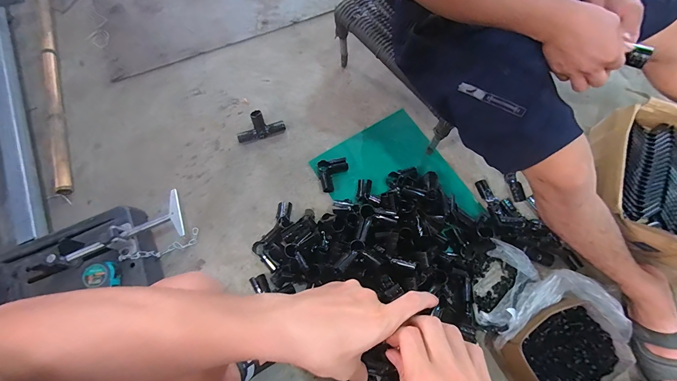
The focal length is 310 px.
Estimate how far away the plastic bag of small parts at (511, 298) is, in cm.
70.5
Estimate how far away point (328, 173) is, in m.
0.780
